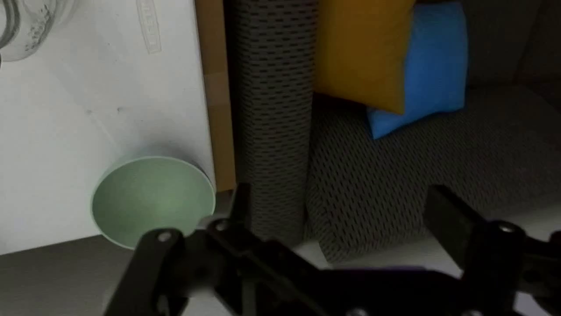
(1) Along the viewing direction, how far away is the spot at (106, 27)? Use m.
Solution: 0.352 m.
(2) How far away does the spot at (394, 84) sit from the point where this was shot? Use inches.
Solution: 23.7 in.
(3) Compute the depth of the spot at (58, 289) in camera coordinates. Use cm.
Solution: 68.7 cm.
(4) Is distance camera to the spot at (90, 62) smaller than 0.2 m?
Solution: No.
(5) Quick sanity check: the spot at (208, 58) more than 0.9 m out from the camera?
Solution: No.
